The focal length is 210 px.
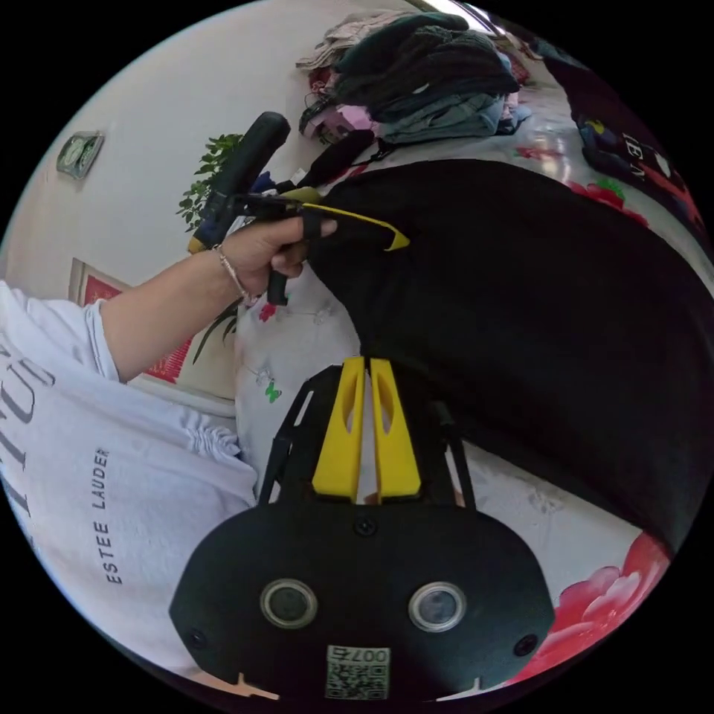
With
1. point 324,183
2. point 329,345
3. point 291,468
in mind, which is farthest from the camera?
point 324,183

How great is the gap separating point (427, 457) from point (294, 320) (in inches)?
12.84

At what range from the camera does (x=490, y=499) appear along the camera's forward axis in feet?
0.345

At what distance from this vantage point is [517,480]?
0.100 metres

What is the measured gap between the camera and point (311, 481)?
0.200 feet

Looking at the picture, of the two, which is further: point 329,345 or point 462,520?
point 329,345

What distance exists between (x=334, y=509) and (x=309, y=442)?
0.029 meters

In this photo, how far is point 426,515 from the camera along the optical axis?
0.045 metres

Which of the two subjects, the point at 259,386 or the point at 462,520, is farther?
the point at 259,386

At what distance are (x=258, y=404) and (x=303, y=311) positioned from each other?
0.576ft

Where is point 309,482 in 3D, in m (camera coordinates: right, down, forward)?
(-0.016, 0.038, 0.060)

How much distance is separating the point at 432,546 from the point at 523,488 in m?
0.110

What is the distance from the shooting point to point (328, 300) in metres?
0.305

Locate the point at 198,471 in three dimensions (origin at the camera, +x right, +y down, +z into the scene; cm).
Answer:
(-20.8, 13.8, 20.2)

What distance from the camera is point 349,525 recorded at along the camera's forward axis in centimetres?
4.4

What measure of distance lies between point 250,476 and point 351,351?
9.04 inches

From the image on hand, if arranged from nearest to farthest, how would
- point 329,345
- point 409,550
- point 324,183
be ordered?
point 409,550, point 329,345, point 324,183

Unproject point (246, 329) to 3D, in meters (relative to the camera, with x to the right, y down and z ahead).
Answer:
(-0.291, -0.091, 0.494)

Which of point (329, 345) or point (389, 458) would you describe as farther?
point (329, 345)

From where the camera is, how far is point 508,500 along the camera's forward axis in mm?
97

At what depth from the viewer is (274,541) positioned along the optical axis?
0.128ft

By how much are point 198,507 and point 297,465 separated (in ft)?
0.804

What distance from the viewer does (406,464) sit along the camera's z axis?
6.4 cm
